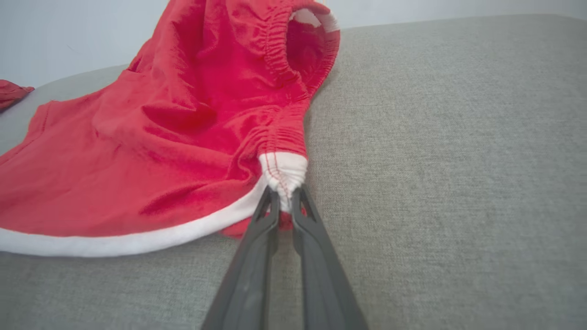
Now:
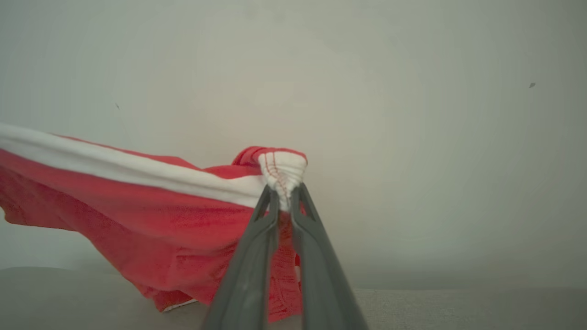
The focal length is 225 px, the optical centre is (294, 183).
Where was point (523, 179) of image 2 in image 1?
out of view
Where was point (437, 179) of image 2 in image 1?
out of view
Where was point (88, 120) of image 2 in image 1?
out of view
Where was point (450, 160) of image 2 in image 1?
out of view
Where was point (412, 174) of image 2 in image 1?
out of view
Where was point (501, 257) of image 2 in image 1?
[452, 14]
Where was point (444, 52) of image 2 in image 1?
out of view
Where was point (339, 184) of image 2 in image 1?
out of view
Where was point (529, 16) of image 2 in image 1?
out of view
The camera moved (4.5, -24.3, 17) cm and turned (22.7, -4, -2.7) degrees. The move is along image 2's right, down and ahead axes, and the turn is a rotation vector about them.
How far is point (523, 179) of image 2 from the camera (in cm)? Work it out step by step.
Match in image 1: out of view, so can't triangulate
Depth by eye ~ 27.6 cm
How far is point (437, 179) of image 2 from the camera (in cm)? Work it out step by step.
Match in image 1: out of view, so can't triangulate
Depth by eye ~ 30.1 cm
